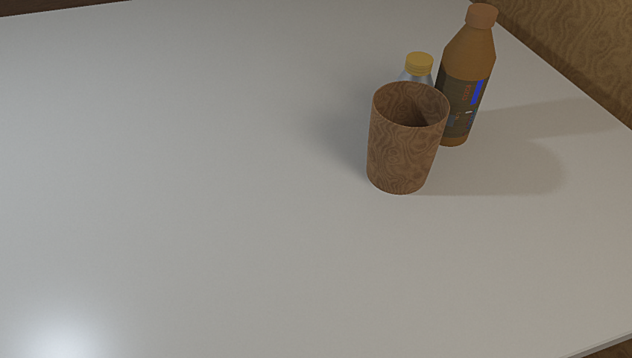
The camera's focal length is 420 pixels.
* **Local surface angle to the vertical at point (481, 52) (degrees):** 25°
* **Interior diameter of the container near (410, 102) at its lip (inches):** 3.0 in
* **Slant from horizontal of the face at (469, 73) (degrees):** 90°
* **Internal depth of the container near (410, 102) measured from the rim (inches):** 3.9 in
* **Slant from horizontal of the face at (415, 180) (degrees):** 87°
